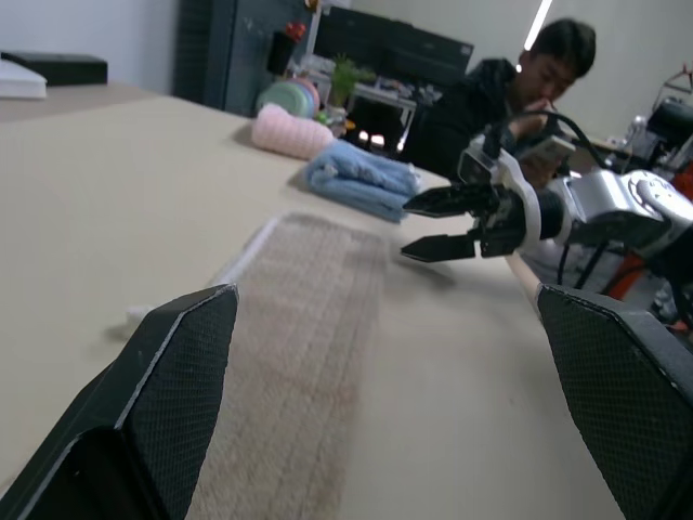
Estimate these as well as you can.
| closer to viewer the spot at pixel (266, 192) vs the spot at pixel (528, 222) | the spot at pixel (528, 222) |
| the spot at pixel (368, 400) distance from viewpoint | 9.1 inches |
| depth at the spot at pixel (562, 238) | 14.6 inches |
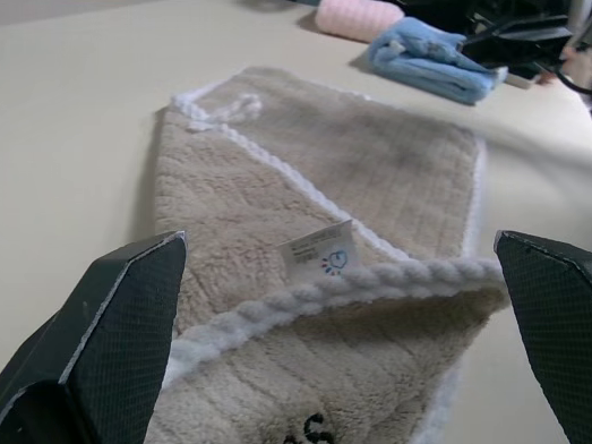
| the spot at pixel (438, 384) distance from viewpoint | 5.8 inches |
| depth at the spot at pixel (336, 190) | 10.2 inches |
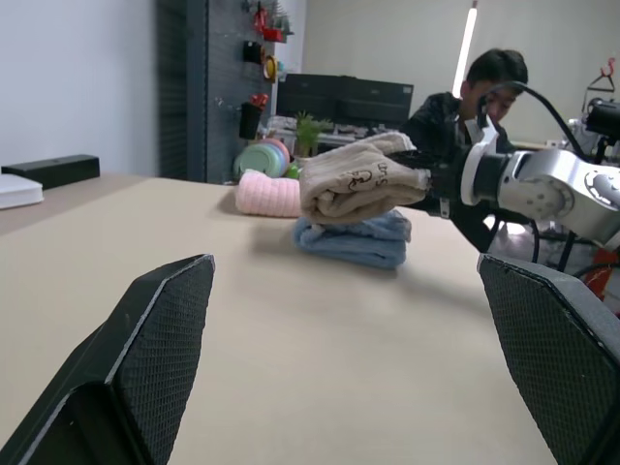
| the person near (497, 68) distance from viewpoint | 45.2 inches |
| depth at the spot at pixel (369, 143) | 19.0 inches |
